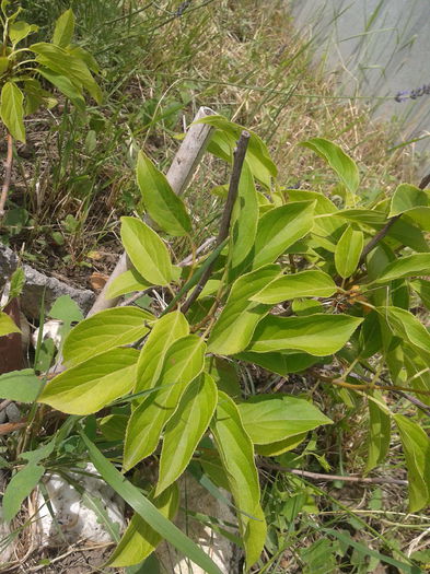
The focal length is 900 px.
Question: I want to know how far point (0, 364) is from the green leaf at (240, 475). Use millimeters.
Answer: 270 mm

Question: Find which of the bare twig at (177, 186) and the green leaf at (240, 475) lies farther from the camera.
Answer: the bare twig

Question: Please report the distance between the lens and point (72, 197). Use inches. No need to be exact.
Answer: 39 in

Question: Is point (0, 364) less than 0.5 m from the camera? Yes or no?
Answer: no

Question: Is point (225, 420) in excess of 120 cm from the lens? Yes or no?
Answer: no

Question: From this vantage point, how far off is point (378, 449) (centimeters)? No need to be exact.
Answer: 77 cm

